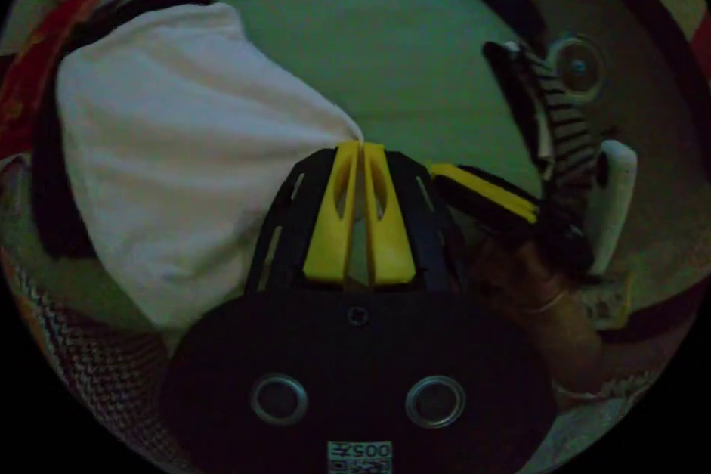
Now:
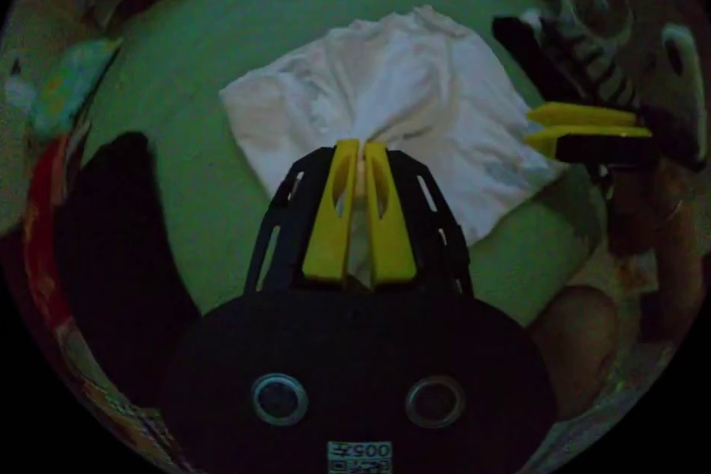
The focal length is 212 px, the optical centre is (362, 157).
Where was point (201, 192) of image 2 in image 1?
[253, 37]
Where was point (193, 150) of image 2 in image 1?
[255, 16]
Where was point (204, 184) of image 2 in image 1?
[258, 34]
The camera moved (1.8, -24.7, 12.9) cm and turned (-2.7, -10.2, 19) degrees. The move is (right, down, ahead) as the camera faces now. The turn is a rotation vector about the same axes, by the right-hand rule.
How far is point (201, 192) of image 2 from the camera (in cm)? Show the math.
Match in image 1: (253, 37)
Lens distortion: too large to triangulate
Estimated depth ≈ 27.3 cm
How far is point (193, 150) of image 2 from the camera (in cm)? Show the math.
Match in image 1: (255, 16)
Lens distortion: too large to triangulate
Estimated depth ≈ 29.8 cm
